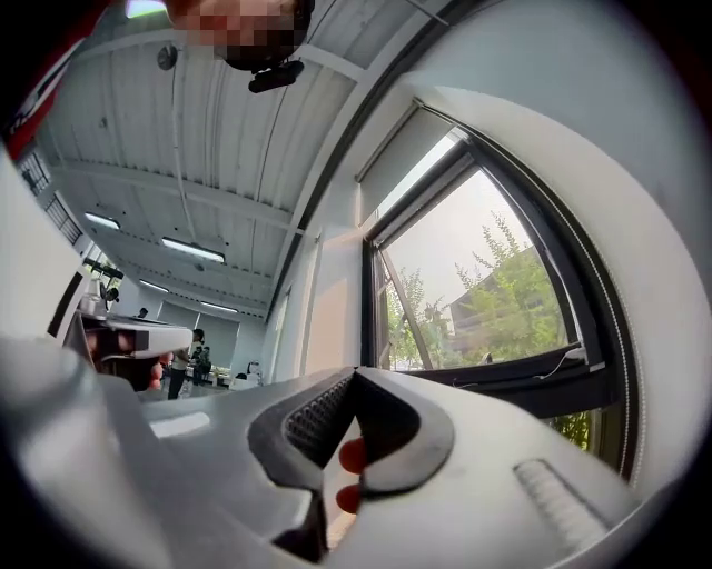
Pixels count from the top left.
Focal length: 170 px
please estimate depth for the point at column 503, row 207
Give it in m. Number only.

0.487

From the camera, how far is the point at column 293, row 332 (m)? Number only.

1.372

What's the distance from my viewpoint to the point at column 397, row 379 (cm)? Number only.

8.5

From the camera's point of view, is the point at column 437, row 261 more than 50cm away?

Yes

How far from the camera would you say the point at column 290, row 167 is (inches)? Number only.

56.7

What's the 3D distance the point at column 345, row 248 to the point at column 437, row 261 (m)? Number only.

0.464

